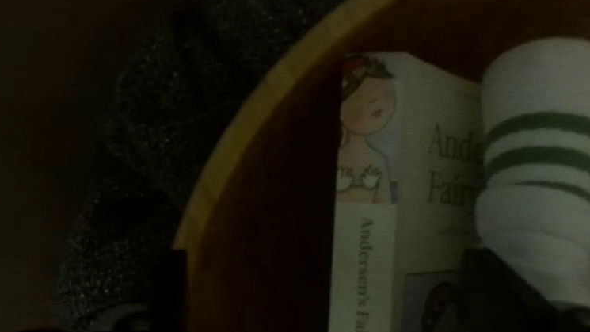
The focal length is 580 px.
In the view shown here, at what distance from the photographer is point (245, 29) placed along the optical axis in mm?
244

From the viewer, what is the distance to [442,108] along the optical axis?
0.702 ft

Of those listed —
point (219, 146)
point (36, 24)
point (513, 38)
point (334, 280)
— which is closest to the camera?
point (219, 146)

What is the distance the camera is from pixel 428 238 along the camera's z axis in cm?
20.9

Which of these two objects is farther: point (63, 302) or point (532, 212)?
point (63, 302)

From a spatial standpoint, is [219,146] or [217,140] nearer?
[219,146]

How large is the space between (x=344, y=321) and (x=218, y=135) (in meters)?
0.085

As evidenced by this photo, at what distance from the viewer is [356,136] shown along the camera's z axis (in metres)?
0.199

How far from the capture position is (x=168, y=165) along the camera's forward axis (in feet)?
0.736

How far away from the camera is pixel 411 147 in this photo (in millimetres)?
203

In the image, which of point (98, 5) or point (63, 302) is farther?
point (98, 5)

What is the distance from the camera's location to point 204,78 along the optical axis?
0.786 ft

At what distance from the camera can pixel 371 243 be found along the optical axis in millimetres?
196

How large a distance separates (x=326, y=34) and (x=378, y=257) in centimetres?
7.4

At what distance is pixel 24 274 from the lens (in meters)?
0.303

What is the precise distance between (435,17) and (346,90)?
0.119 feet

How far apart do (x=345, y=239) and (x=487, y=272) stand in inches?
2.14

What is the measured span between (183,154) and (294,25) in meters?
0.071

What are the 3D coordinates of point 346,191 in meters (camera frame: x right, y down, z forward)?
(0.017, 0.009, 0.199)

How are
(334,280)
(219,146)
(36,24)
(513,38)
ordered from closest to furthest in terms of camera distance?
(219,146), (334,280), (513,38), (36,24)

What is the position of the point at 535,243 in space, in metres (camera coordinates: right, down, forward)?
(0.071, 0.023, 0.182)

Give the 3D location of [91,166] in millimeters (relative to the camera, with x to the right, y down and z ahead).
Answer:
(-112, 0, 310)

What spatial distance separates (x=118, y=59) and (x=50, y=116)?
0.158 feet
